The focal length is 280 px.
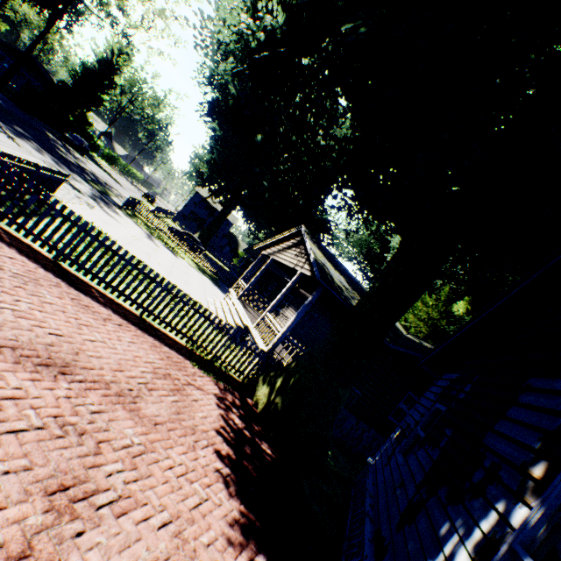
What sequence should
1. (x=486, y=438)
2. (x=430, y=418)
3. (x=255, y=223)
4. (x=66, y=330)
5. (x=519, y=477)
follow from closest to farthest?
(x=519, y=477) < (x=486, y=438) < (x=66, y=330) < (x=430, y=418) < (x=255, y=223)

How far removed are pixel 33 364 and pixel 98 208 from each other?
15138 millimetres

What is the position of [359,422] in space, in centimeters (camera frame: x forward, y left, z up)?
(1249, -353, -630)

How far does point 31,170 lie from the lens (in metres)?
8.49

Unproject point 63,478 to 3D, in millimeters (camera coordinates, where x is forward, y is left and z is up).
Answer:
(3088, 2388, -2176)

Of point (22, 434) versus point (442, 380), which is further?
point (442, 380)

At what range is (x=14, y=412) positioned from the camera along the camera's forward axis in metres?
3.30

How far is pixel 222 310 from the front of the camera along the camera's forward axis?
591 inches

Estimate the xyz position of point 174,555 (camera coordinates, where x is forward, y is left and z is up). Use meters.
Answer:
(3.25, 1.22, -3.18)

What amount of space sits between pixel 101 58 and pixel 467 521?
214 feet

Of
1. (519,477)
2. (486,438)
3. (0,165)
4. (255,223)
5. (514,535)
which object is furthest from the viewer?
(255,223)

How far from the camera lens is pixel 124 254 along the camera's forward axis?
299 inches

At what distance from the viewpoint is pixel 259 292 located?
3042 cm

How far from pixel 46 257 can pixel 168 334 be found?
359 cm

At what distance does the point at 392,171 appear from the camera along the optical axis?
53.6 feet

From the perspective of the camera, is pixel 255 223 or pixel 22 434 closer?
pixel 22 434

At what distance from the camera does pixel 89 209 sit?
47.9 feet

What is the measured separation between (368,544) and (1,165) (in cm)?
1156

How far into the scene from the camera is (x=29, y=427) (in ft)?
10.8

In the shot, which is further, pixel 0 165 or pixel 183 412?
pixel 0 165

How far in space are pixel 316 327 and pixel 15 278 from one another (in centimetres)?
1518

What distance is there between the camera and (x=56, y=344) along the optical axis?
4.72 metres

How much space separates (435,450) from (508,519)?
2721 mm
